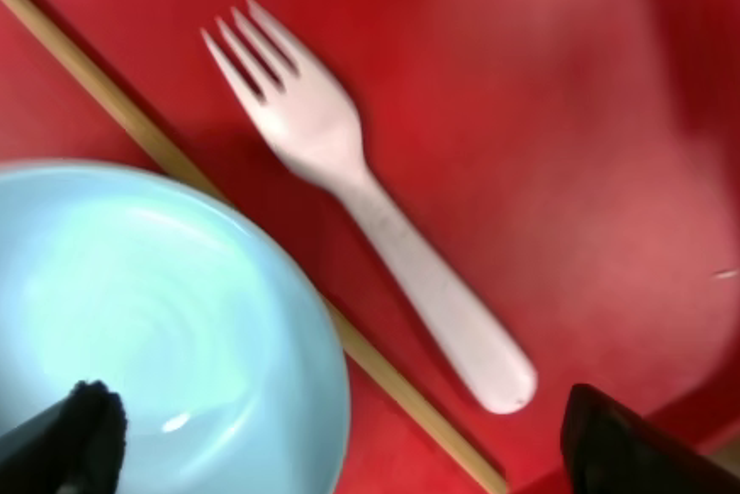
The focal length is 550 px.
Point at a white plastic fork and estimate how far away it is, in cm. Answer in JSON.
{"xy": [299, 106], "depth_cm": 15.6}
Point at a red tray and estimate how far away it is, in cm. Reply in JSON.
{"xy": [543, 44], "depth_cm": 18.0}
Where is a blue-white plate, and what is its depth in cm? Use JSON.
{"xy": [58, 274], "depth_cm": 15.7}
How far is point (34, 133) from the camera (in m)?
0.150
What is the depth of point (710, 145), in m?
0.201
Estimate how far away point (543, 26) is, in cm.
17.9
